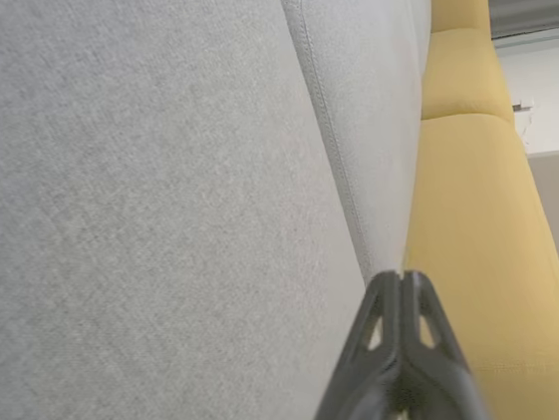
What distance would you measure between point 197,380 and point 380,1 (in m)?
0.868

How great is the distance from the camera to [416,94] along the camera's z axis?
125.9 centimetres

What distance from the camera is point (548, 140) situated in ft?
6.285

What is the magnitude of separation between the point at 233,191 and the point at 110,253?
89mm

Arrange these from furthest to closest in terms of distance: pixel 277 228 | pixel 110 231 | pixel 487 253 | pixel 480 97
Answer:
1. pixel 480 97
2. pixel 487 253
3. pixel 277 228
4. pixel 110 231

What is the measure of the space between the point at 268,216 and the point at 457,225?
857mm

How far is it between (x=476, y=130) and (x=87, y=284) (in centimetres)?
148.8

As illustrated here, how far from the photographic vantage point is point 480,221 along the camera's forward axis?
3.420 ft

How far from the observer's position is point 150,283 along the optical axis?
205 millimetres

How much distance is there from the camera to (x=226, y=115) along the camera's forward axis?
276 mm

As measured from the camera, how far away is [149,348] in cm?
20.0

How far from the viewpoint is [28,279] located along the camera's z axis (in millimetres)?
162

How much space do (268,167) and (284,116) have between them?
0.059 metres

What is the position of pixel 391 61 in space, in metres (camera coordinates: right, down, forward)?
(0.207, -0.279, 0.909)

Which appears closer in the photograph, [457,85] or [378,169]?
[378,169]

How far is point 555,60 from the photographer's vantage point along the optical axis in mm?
2704

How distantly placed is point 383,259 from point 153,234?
1.943ft

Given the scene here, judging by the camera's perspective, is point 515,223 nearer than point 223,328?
No

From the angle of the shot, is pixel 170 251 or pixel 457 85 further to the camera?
pixel 457 85

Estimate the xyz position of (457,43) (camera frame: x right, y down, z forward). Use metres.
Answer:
(0.873, -0.834, 2.342)

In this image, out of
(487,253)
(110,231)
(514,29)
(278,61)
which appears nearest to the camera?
(110,231)

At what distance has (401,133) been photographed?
0.914 meters

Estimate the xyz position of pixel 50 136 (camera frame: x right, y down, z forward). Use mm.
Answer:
(-71, -23, 176)
